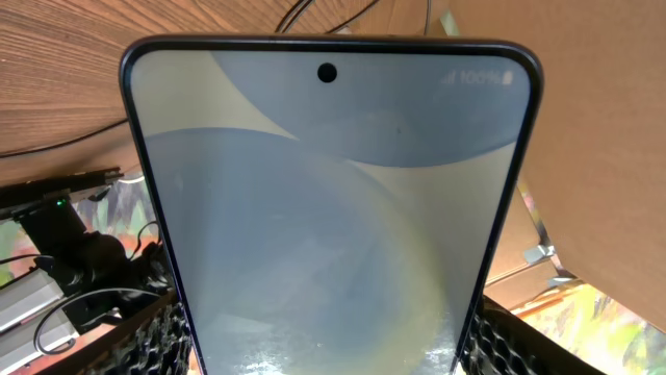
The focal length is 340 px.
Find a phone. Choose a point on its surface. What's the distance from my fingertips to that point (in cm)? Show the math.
Where the fingertips would meet: pixel (330, 308), depth ≈ 9.5 cm
Phone: pixel (331, 145), depth ≈ 6.5 cm
Ahead = object depth - fingertip depth = 6.5 - 9.5 = -3.0 cm
Right of the fingertips ≈ 0.1 cm
Down from the fingertips ≈ -4.2 cm
Total distance = √(ahead² + right² + down²) = √((-3.0)² + 0.1² + (-4.2)²) = 5.2 cm
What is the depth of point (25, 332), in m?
0.477
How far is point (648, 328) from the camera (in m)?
1.033
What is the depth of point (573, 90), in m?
0.524
